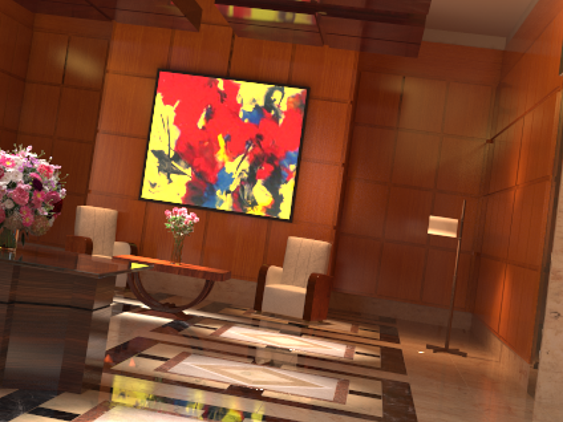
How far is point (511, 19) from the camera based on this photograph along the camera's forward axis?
15.7 meters

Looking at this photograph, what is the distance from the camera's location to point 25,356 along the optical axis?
22.2 ft

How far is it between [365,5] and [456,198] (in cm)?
636

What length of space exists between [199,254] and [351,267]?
2880 mm

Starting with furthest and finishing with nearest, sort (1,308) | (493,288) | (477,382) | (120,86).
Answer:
(120,86)
(493,288)
(477,382)
(1,308)

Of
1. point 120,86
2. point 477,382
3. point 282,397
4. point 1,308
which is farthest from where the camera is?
point 120,86

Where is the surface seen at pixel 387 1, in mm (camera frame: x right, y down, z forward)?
(969, -1925, 10858)

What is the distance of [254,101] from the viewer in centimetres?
1506

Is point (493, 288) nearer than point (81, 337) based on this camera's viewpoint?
No

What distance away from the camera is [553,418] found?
9218 millimetres

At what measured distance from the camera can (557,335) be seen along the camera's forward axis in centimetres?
1015

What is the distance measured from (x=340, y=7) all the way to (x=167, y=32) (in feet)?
12.7

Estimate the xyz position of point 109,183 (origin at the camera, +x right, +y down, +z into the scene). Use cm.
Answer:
(-224, -35, 1525)

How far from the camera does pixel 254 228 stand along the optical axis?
49.5 feet

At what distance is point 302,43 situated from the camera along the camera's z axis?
1411cm

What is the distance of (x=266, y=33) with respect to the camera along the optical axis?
13741 millimetres

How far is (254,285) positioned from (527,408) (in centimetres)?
599

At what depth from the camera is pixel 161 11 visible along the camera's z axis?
42.9 feet

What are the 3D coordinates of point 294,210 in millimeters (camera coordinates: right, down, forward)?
(151, -16, 15061)

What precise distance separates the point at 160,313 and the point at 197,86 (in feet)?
13.0

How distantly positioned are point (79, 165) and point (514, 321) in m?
7.96

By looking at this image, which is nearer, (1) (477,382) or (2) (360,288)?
(1) (477,382)
